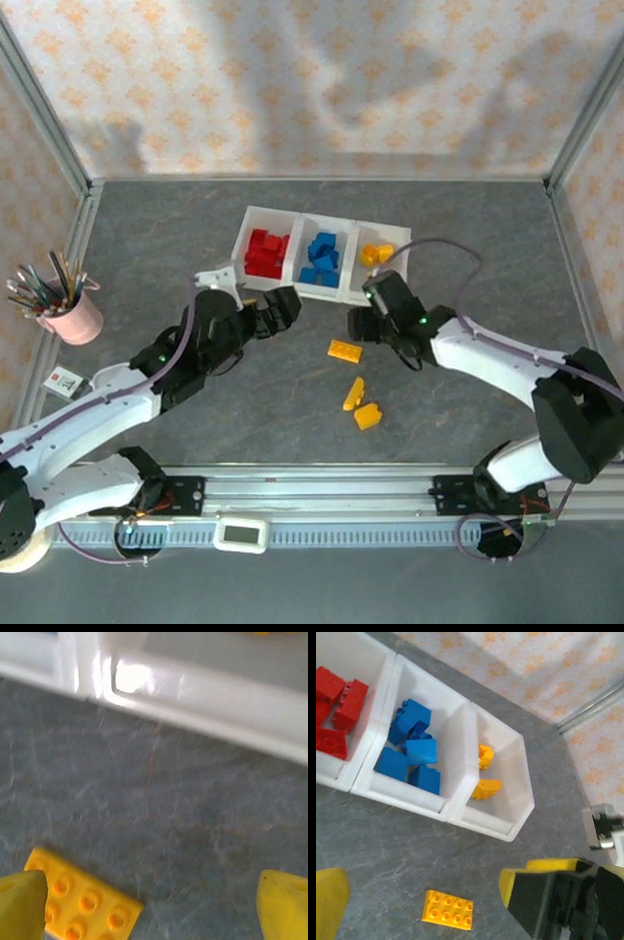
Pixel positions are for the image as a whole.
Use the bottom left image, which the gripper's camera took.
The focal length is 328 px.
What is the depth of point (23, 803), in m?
0.185
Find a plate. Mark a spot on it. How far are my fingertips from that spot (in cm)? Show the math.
Where the fingertips would meet: pixel (152, 886), depth: about 9.3 cm
Plate: pixel (85, 912), depth: about 15.5 cm
Forward = object depth - fingertip depth = 15.5 - 9.3 = 6.2 cm
Right of the fingertips: about -3.2 cm
Down from the fingertips: about 3.6 cm
Distance = sqrt(forward^2 + right^2 + down^2) = sqrt(6.2^2 + (-3.2)^2 + 3.6^2) = 7.9 cm
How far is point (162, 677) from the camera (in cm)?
13.3
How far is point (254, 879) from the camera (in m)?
0.158
